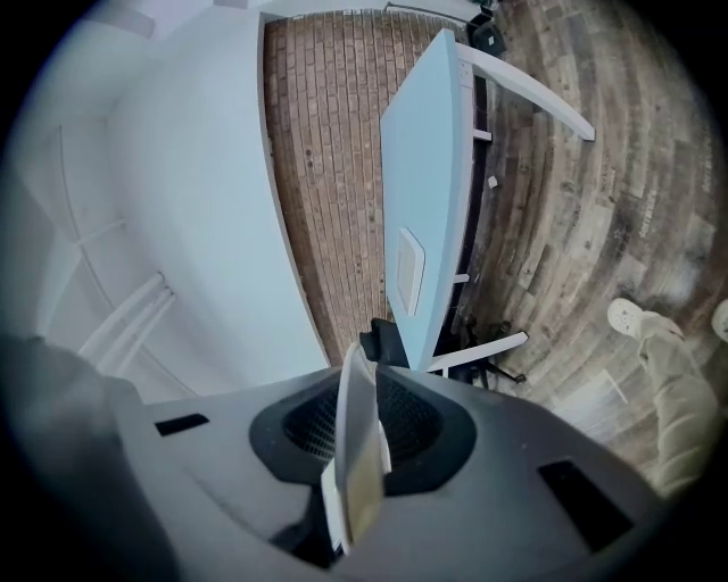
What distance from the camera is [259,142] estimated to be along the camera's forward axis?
2.403ft

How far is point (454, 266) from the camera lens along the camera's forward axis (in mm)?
481

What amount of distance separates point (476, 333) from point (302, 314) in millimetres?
1607

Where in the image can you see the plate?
(357, 455)

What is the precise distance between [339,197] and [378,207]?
0.279m

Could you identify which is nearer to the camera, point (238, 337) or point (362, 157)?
point (362, 157)

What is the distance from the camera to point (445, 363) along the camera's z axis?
0.826 m

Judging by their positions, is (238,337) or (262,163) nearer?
(262,163)

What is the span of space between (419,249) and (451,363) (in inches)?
25.99

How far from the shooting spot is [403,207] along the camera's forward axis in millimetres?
718

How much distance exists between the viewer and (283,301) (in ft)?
4.495

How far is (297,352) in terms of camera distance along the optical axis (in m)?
1.768

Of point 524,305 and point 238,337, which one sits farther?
point 238,337

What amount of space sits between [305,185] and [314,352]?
161.0 cm

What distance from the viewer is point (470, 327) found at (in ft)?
4.955

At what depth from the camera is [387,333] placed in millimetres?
1474

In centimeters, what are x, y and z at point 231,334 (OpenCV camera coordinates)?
(-146.3, 51.5, 155.9)

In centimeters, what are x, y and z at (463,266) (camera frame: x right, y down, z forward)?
(90.3, -19.4, 147.0)
